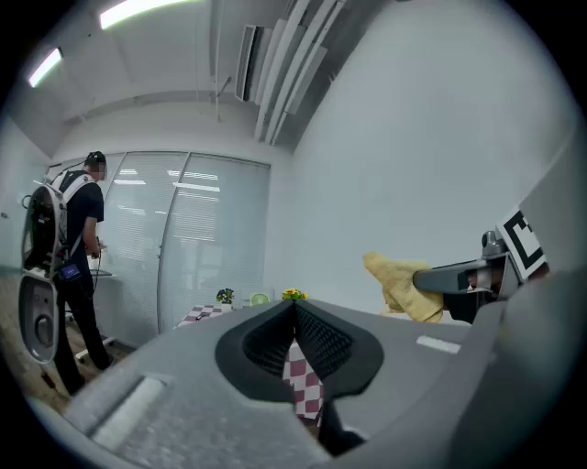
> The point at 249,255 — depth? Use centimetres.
140.9 cm.
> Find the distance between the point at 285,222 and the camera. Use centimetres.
161.4 cm.
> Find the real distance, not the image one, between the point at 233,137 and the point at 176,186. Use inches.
40.4 in.
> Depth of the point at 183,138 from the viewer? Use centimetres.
138.0 cm.
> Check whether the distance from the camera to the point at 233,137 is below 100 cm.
No.
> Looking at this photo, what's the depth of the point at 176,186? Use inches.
49.8 in.
